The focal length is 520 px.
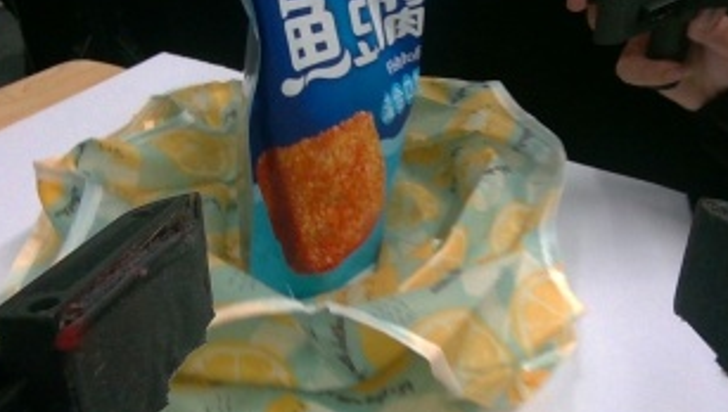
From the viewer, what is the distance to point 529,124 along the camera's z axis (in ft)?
0.982

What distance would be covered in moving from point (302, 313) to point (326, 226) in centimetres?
7.2

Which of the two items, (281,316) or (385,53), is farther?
(385,53)

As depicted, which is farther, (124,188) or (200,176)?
(200,176)

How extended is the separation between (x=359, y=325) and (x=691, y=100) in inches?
11.39

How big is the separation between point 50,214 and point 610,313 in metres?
0.304

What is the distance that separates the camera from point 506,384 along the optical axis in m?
0.196

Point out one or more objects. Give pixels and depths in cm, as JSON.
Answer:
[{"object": "pouch", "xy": [330, 95], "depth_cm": 21.9}]

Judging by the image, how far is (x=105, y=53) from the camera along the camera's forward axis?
134.5 cm

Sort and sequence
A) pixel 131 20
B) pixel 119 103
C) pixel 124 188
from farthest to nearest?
pixel 131 20, pixel 119 103, pixel 124 188

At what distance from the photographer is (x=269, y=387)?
211 millimetres

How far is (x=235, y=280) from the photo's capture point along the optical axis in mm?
195

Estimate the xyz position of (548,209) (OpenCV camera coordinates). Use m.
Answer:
(0.092, 0.002, 0.251)

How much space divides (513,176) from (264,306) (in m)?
0.171

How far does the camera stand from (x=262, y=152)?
21.4 cm

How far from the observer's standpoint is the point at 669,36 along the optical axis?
301mm

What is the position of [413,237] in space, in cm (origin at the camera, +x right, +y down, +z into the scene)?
(2.9, 1.9, 29.8)

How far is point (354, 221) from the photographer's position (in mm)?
264
